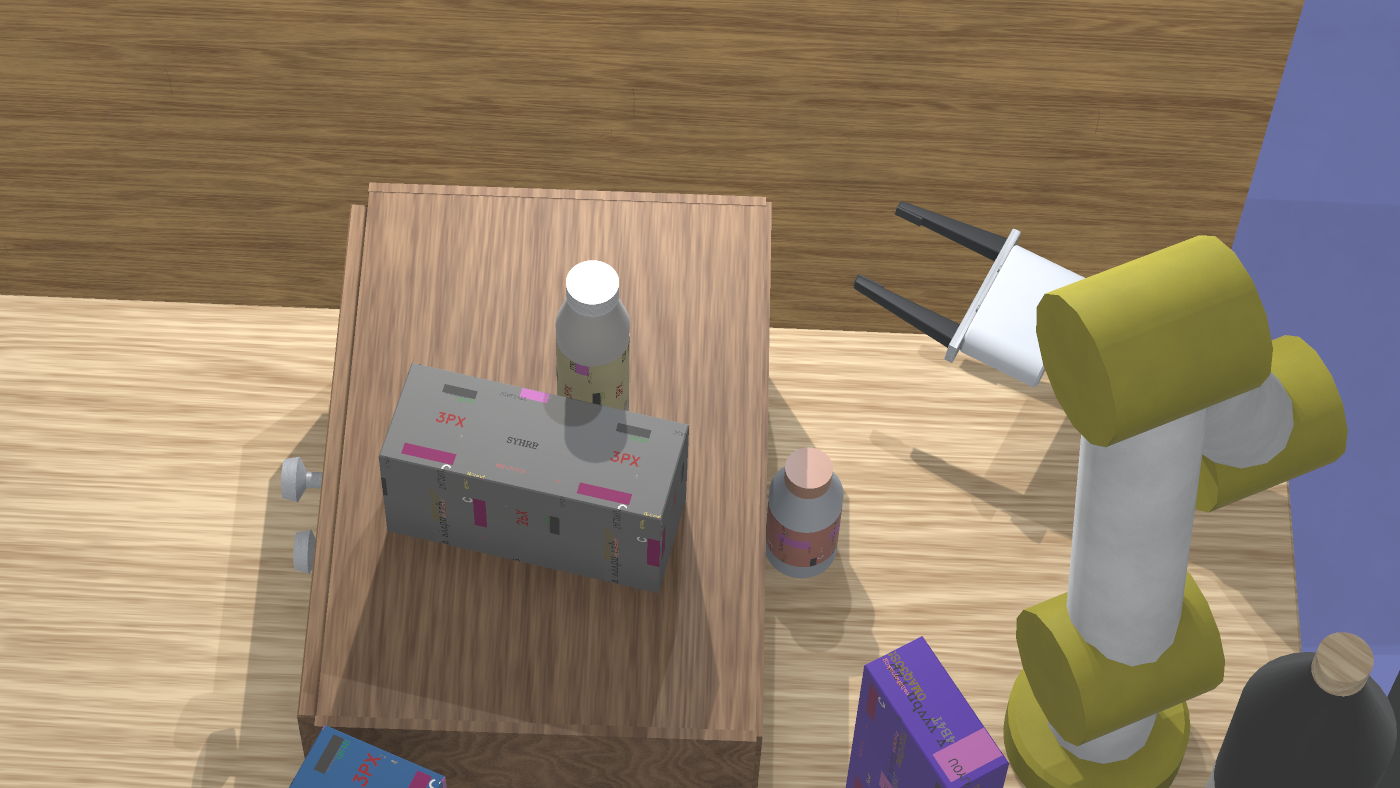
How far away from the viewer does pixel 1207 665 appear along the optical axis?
185.0cm

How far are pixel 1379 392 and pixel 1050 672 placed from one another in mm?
1367

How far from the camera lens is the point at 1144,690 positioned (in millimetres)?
1839

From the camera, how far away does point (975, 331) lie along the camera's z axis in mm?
1995

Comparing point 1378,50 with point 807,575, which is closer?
point 807,575

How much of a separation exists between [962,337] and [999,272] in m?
0.054

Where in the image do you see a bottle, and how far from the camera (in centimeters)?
(593, 338), 178.5 centimeters

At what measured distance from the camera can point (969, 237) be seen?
2.038 m

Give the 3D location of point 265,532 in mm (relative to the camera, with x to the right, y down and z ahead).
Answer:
(-282, 90, 2044)

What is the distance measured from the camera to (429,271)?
193.3cm

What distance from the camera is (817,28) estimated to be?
2.199 m

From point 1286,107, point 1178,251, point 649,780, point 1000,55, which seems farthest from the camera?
point 1286,107

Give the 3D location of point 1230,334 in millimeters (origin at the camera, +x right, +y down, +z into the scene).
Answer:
(274, -31, 1628)

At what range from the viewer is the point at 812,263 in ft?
8.015

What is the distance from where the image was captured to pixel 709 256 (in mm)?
1944

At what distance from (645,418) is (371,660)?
20.8cm

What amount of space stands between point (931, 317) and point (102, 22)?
64.5cm

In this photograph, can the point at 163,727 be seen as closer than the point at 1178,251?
No
